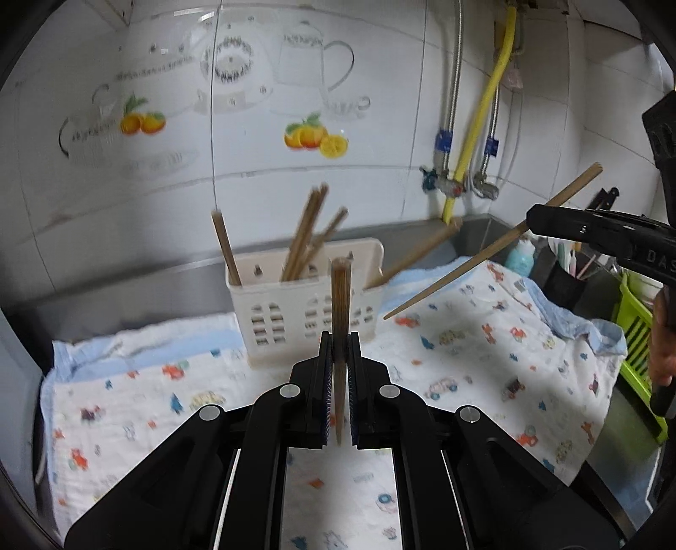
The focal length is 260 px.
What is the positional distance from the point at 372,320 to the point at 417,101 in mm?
371

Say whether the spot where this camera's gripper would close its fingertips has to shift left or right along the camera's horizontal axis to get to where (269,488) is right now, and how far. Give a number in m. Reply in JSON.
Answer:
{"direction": "left", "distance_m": 0.016}

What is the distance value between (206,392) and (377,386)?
11.61 inches

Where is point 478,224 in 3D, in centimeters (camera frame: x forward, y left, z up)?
(58.7, -34.9, 12.5)

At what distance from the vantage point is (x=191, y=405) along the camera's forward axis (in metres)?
0.260

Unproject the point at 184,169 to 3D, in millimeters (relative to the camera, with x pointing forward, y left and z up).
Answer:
(273, 203, 134)

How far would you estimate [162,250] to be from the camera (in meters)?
0.312

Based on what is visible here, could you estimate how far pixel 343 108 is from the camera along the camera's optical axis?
32.4cm

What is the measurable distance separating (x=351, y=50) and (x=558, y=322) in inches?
24.54

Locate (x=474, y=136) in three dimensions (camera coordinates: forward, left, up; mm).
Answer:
(407, -260, 267)

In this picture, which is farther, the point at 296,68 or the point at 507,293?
the point at 507,293

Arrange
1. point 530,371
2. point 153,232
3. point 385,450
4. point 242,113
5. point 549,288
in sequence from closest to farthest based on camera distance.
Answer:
point 385,450
point 242,113
point 153,232
point 530,371
point 549,288

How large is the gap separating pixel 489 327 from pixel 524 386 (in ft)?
0.448

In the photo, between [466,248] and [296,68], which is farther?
[466,248]

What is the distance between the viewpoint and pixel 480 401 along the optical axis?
0.968ft

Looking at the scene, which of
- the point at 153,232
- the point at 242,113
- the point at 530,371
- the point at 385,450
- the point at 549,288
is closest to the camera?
the point at 385,450

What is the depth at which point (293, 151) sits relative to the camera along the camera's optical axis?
0.331 metres

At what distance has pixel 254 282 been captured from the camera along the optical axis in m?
0.312

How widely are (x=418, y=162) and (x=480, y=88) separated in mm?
248

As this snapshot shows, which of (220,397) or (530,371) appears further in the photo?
(530,371)

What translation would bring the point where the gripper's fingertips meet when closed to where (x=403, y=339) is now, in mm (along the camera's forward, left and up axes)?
(261, -98, -69)

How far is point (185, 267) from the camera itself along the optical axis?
0.317 m

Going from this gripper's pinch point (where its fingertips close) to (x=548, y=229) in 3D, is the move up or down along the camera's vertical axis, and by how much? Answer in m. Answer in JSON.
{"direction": "up", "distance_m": 0.062}

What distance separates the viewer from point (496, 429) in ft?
0.182

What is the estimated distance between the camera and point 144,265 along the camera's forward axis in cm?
30.7

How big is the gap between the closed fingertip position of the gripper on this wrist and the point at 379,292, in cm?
20.5

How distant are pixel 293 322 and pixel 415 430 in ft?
0.809
